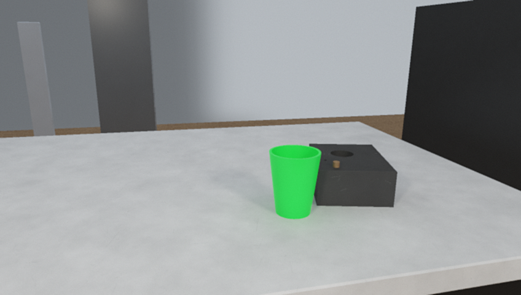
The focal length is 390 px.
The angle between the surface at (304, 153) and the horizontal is 83 deg.
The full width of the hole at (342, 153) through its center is 3.5 centimetres.
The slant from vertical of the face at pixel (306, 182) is 7 deg.
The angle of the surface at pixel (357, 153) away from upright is 90 deg.
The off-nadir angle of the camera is 74 deg.
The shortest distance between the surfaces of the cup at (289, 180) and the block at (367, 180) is 1.0 centimetres.
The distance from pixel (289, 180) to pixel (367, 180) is 11.9 centimetres.
